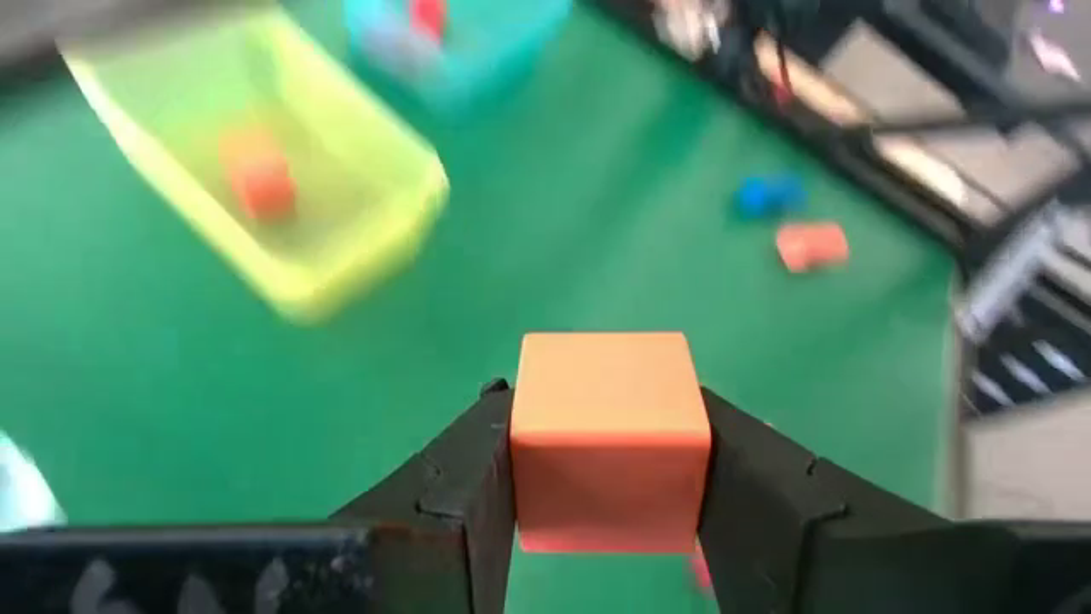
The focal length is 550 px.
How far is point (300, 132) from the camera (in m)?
0.40
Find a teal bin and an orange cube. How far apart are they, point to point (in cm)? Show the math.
Teal bin: pixel (461, 43), depth ≈ 51.6 cm
Orange cube: pixel (611, 435), depth ≈ 8.2 cm
Offset across the image ≈ 28.6 cm
Depth offset = 51.6 − 8.2 = 43.4 cm
Straight-line distance = √(offset across the image² + depth offset²) = √(28.6² + 43.4²) = 52.0 cm
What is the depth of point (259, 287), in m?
0.34
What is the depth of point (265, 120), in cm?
39.8
